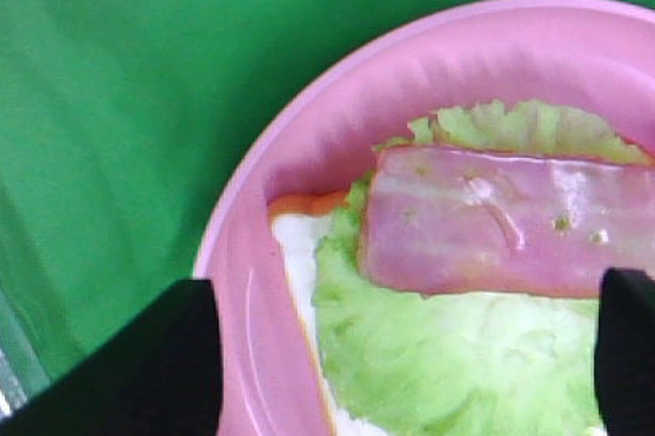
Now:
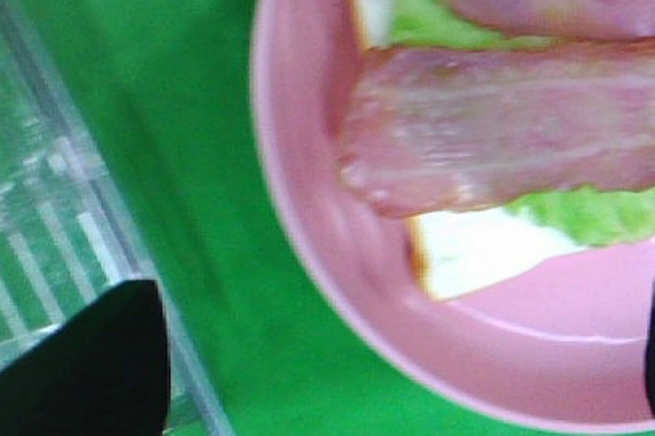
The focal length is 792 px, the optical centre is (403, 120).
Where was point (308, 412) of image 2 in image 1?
out of view
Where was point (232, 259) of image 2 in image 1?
out of view
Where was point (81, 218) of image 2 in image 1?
out of view
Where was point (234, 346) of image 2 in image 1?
out of view
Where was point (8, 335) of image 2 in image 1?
out of view
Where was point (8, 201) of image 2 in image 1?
out of view
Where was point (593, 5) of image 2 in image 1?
[507, 263]
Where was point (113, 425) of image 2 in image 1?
on the gripper
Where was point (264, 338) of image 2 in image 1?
out of view
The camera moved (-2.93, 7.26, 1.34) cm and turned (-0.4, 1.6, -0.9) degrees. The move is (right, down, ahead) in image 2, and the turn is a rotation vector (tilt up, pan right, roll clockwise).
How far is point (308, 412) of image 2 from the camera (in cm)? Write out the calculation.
Same point in image 1: out of view, so can't triangulate
Depth ≈ 25.4 cm
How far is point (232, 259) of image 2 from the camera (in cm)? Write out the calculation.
Same point in image 1: out of view, so can't triangulate
Depth ≈ 24.3 cm
